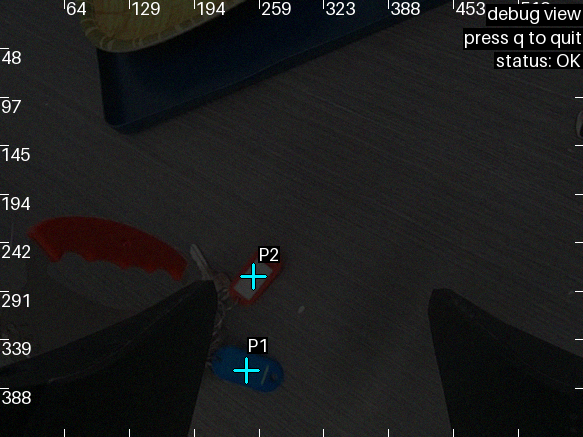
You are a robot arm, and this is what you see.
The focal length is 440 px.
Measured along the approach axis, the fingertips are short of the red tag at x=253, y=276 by 9.8 cm.
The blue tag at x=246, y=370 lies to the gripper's left.
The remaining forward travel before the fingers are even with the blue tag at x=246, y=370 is 4.1 cm.
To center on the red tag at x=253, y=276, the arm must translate left.
